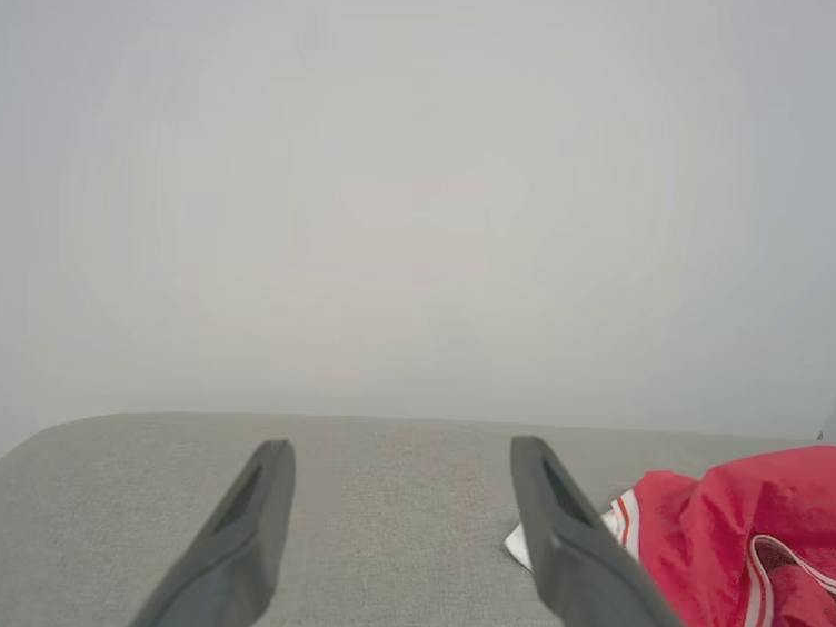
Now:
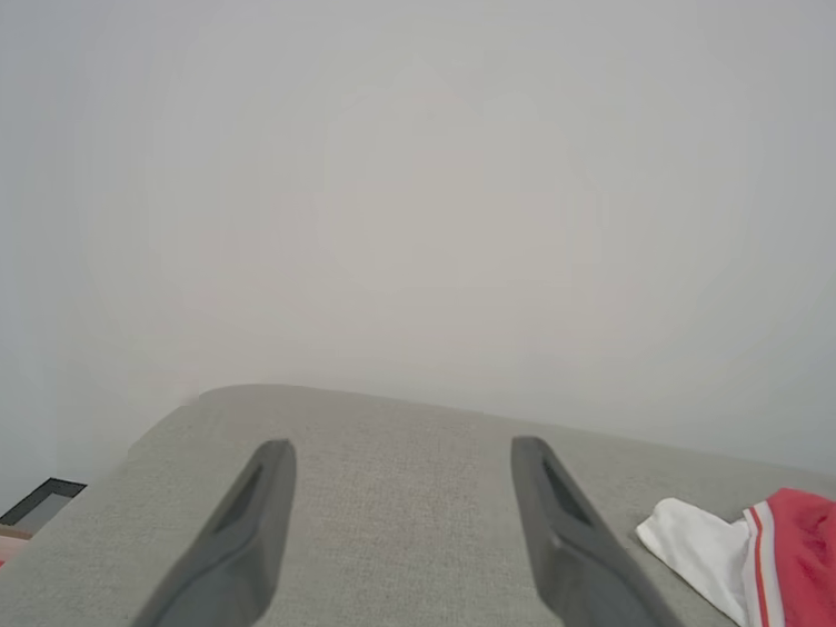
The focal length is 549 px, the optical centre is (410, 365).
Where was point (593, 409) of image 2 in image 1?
[474, 393]
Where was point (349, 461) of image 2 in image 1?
[194, 507]
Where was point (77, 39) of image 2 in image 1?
out of view
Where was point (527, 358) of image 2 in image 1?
[402, 349]
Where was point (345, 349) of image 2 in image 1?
[204, 361]
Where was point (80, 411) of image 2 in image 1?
out of view
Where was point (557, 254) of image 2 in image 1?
[418, 239]
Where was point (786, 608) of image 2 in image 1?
hidden
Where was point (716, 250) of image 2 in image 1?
[576, 222]
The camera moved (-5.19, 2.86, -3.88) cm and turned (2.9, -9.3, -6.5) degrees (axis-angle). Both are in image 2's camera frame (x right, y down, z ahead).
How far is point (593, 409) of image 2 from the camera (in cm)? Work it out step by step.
Same point in image 1: (474, 393)
Lens distortion: small
Corrected for the turn = (474, 393) rotated by (-2.9, 9.3, 6.5) degrees = (562, 435)
Parallax in x = 562 - 593 = -31 px
Pixels from centre = 562 - 410 = 152 px
Depth = (focal length * move right - pixels from centre * move ahead) / parallax = (549 * (-5.19) - 152 * (-3.88)) / (-31) = (-2849.31 - (-589.76)) / (-31) = -2259.55 / (-31) = 72.9 cm
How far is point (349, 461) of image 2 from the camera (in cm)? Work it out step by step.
Same point in image 1: (194, 507)
Lens distortion: small
Corrected for the turn = (194, 507) rotated by (-2.9, 9.3, 6.5) degrees = (274, 509)
Parallax in x = 274 - 349 = -75 px
Pixels from centre = 274 - 410 = -136 px
Depth = (focal length * move right - pixels from centre * move ahead) / parallax = (549 * (-5.19) - (-136) * (-3.88)) / (-75) = (-2849.31 - 527.68) / (-75) = -3376.99 / (-75) = 45.0 cm
